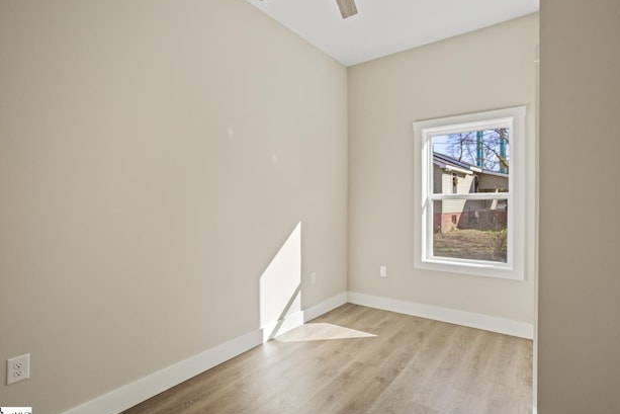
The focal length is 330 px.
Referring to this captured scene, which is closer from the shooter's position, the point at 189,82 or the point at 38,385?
the point at 38,385

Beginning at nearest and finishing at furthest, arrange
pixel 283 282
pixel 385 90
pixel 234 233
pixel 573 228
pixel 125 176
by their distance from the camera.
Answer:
pixel 573 228, pixel 125 176, pixel 234 233, pixel 283 282, pixel 385 90

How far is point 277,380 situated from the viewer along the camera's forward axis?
2336 millimetres

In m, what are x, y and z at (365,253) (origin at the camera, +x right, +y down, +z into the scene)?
(0.68, 0.57, 4.03)

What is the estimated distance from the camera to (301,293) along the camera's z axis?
3.45m

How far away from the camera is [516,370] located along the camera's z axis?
2.41 m

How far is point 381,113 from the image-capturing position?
3.85 m

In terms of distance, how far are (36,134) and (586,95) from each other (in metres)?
2.36

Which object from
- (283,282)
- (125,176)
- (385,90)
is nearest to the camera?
(125,176)

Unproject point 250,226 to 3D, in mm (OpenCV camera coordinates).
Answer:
(-511, 164, 2849)

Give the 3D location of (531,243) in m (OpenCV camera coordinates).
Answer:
(2.01, 0.33, 2.96)

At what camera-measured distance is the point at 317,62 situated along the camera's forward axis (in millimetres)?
3638

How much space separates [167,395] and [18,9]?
7.50 ft

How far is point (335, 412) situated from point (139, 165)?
193cm

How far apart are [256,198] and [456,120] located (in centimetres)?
218

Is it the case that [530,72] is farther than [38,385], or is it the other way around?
[530,72]

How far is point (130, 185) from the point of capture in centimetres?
205

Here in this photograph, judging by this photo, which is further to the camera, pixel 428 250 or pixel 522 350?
pixel 428 250

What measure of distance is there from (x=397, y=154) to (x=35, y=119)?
124 inches

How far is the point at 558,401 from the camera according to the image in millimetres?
1144

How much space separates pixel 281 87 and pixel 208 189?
1305 millimetres

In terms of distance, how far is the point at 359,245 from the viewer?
4.08 meters

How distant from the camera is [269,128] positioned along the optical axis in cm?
303
